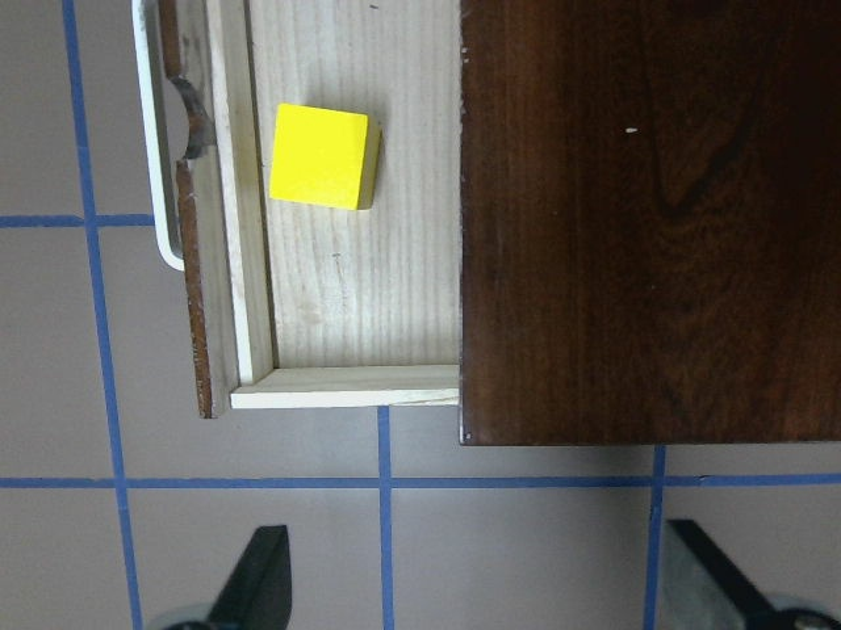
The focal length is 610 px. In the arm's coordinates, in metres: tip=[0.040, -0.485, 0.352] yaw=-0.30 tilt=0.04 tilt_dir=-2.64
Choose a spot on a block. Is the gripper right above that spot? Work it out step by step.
Block: at (325, 154)
Where the gripper would land: (459, 390)
Error right in the image ~ -0.069 m
Error up in the image ~ 0.120 m
Image right, in the arm's axes = (cos(yaw), sin(yaw)) = (cos(-0.30), sin(-0.30)) = (0.955, -0.296)
Image up, in the arm's axes = (-sin(yaw), cos(yaw)) = (0.296, 0.955)
Move = error right * image right + error up * image up = -0.069 * (0.955, -0.296) + 0.120 * (0.296, 0.955) = (-0.030, 0.135) m
Target = tip + move = (0.040, -0.485) + (-0.030, 0.135) = (0.010, -0.350) m
Distance to move = sqrt((-0.030)**2 + 0.135**2) = 0.138 m
Lined up (within 0.02 m)? 0.138 >= 0.02, so no
